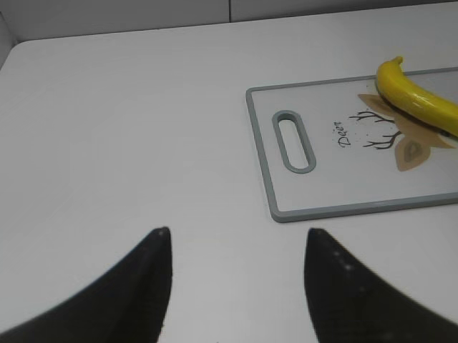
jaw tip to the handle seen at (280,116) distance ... 37.5 cm
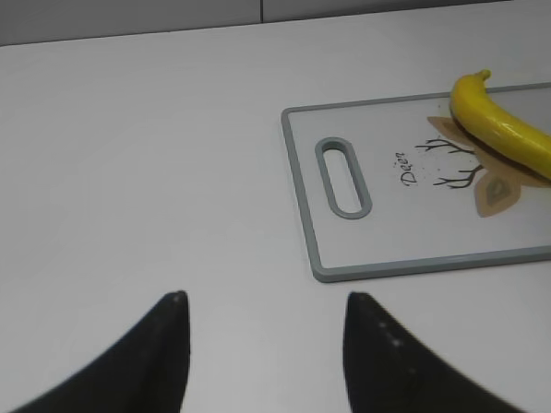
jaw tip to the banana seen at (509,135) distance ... 40.4 cm
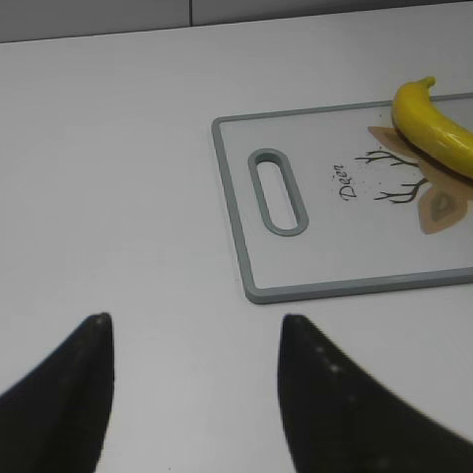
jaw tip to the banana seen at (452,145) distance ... 40.5 cm
